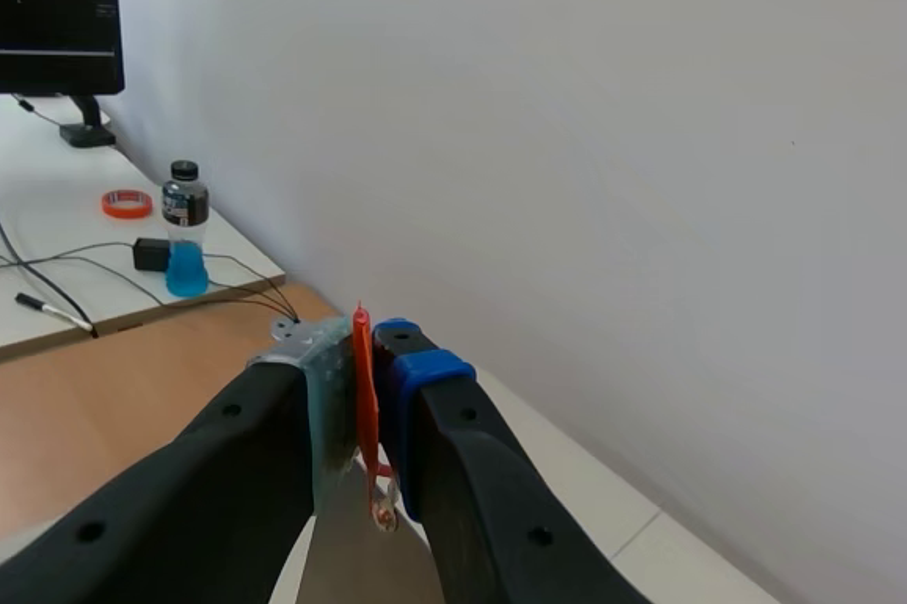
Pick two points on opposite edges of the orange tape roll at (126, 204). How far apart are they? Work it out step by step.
Actual span ≈ 9.4 cm
Opposite edges: (101, 204), (152, 204)
Span in the image = 152 − 101 = 51 px
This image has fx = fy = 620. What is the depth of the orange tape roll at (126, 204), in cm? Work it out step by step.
Distance from the camera = focal length × actual span ÷ span in the image = 620 × 9.4 ÷ 51 = 114.3 cm
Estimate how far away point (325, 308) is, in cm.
108.7
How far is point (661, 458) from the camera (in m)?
0.707
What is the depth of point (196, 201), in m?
0.929
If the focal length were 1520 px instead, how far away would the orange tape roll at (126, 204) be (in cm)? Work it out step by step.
Distance from the camera = focal length × actual span ÷ span in the image = 1520 × 9.4 ÷ 51 = 280.2 cm
